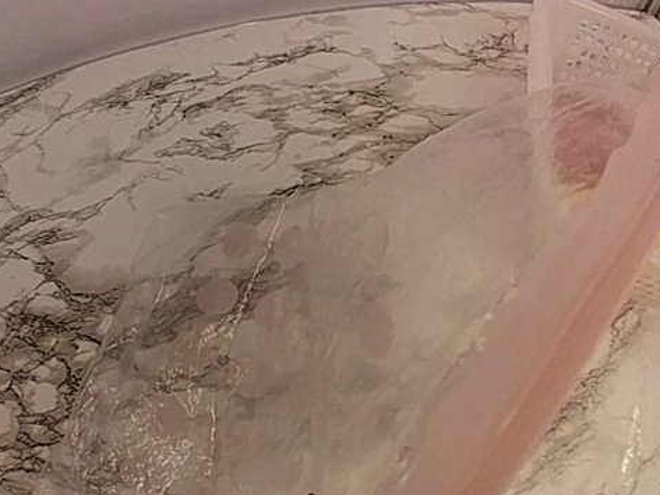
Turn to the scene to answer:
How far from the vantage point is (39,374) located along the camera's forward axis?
10.66 inches

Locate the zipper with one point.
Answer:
(588, 311)

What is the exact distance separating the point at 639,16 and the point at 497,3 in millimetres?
269

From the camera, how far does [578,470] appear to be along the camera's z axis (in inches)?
10.01

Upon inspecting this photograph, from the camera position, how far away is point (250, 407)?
27.0cm

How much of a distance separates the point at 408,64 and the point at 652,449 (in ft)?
1.280

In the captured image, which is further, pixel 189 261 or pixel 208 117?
pixel 208 117

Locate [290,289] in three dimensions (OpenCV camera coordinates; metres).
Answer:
(-0.026, 0.028, 0.310)

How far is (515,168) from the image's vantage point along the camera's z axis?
372 mm

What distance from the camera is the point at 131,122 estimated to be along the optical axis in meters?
0.381

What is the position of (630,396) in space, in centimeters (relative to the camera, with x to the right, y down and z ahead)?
(21.6, 10.3, 27.9)

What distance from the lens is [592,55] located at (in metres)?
0.366

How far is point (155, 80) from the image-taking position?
1.337 feet

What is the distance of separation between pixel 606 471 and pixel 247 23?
51.2cm

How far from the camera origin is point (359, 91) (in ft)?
1.327

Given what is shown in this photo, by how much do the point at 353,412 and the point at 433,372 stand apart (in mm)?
56

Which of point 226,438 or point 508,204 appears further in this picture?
point 508,204

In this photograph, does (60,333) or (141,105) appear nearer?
(60,333)
